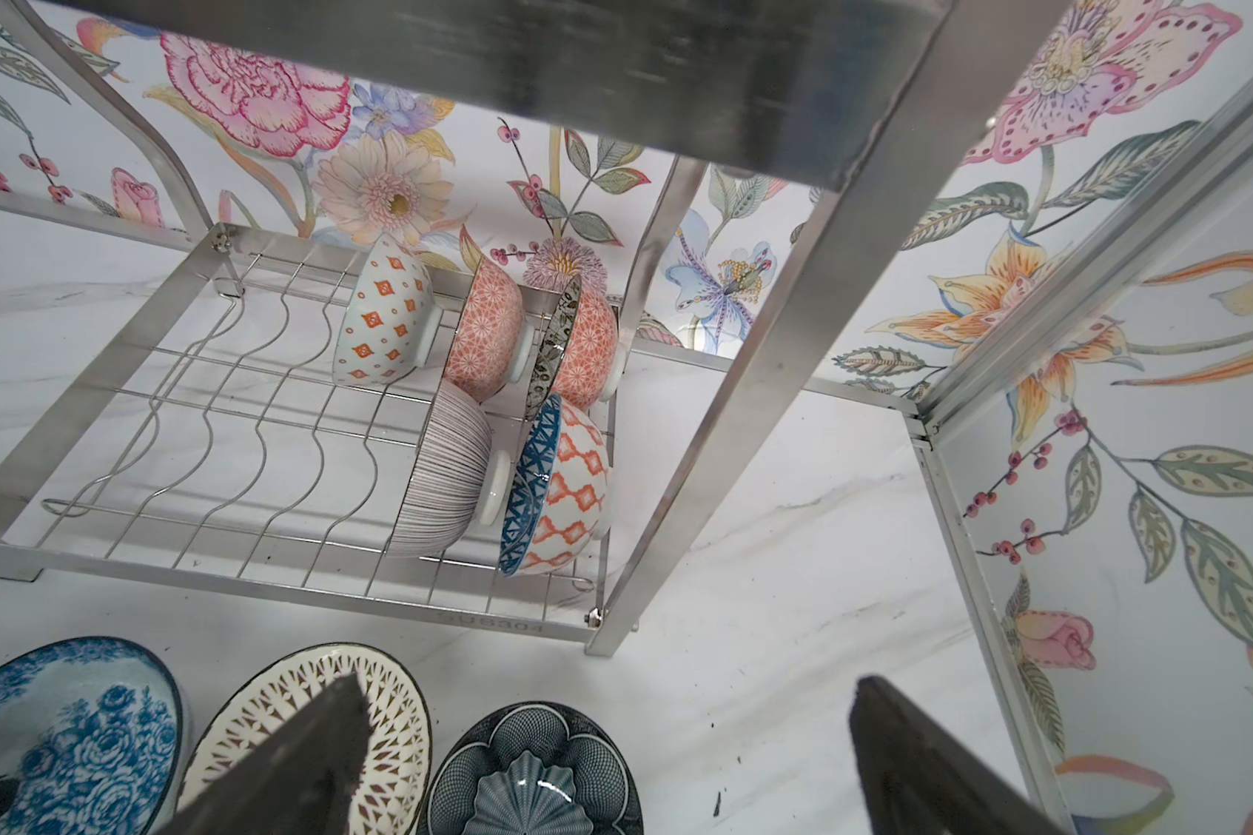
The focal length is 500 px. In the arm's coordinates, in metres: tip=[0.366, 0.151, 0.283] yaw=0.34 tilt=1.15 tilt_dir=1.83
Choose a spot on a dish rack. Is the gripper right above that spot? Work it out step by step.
Dish rack: pixel (220, 473)
Where the gripper would land: (522, 799)
Error right in the picture ≈ -0.246 m
Error up in the picture ≈ 0.191 m
Picture right, in the arm's axes = (cos(yaw), sin(yaw)) = (cos(0.34), sin(0.34)) = (0.943, 0.333)
Picture up, in the arm's axes = (-sin(yaw), cos(yaw)) = (-0.333, 0.943)
Move = error right · picture right + error up · picture up = -0.246 · (0.943, 0.333) + 0.191 · (-0.333, 0.943) = (-0.296, 0.098) m
New position = tip + move = (0.366, 0.151) + (-0.296, 0.098) = (0.070, 0.249) m
Distance to move = √((-0.296)² + 0.098²) = 0.312 m
Lined up (within 0.02 m)? 0.312 ≥ 0.02, so no
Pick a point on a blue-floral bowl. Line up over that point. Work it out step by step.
Blue-floral bowl: pixel (72, 723)
Where the gripper would land: (522, 799)
Error right in the picture ≈ -0.251 m
Error up in the picture ≈ 0.031 m
Picture right, in the arm's axes = (cos(yaw), sin(yaw)) = (cos(0.34), sin(0.34)) = (0.943, 0.333)
Picture up, in the arm's axes = (-sin(yaw), cos(yaw)) = (-0.333, 0.943)
Move = error right · picture right + error up · picture up = -0.251 · (0.943, 0.333) + 0.031 · (-0.333, 0.943) = (-0.247, -0.054) m
New position = tip + move = (0.366, 0.151) + (-0.247, -0.054) = (0.119, 0.097) m
Distance to move = √((-0.247)² + (-0.054)²) = 0.253 m
Lined up before the move (within 0.02 m)? 0.253 ≥ 0.02, so no
